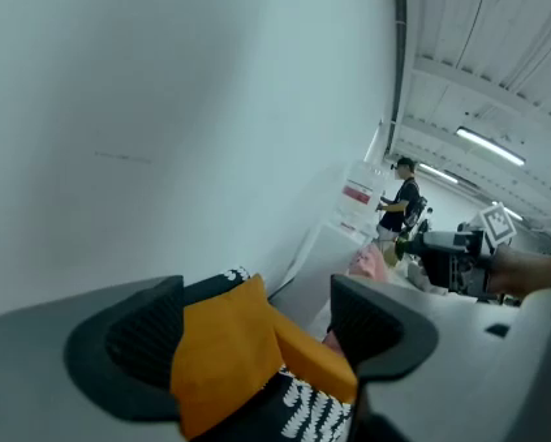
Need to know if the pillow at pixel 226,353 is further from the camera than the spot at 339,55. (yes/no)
No.
